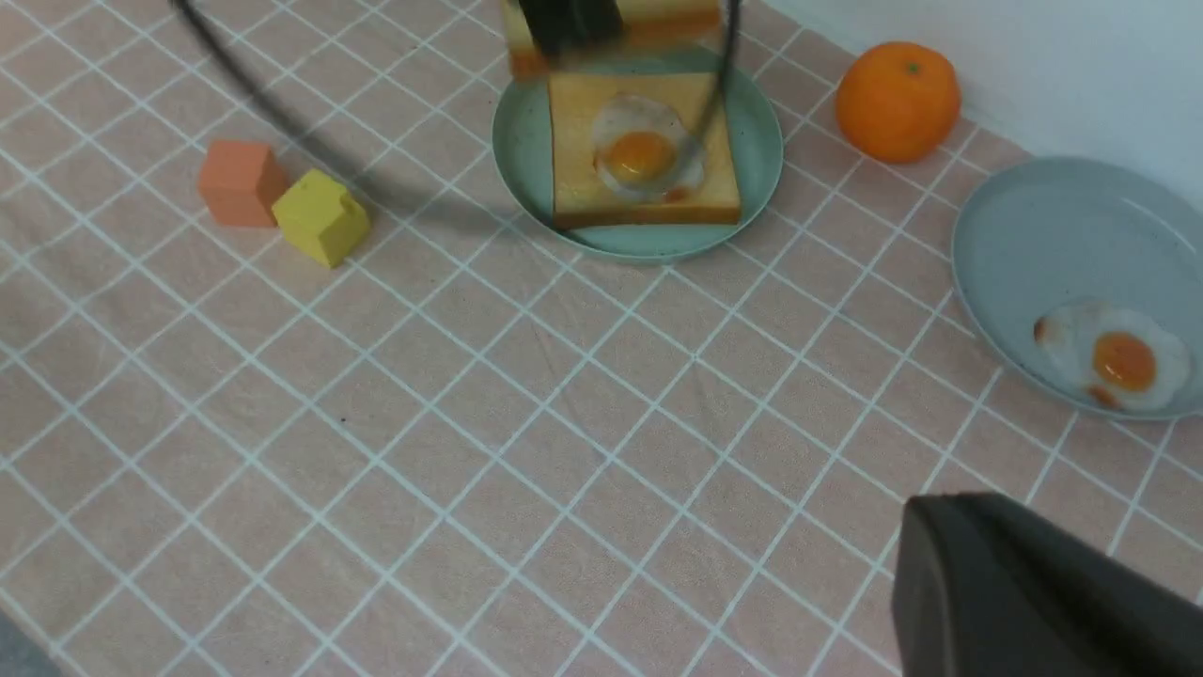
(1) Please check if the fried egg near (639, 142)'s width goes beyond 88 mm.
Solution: No.
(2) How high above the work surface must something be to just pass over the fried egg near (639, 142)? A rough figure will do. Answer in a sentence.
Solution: It reaches 31 mm.
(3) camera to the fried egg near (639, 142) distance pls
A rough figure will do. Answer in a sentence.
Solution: That's 528 mm.
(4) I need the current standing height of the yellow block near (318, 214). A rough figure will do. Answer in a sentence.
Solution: It stands 35 mm high.
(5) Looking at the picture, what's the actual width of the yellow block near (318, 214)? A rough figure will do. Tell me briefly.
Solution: About 47 mm, judging by the image.
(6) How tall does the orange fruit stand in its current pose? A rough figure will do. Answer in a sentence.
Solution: I'd say 58 mm.
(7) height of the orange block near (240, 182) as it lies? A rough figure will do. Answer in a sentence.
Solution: It stands 36 mm high.
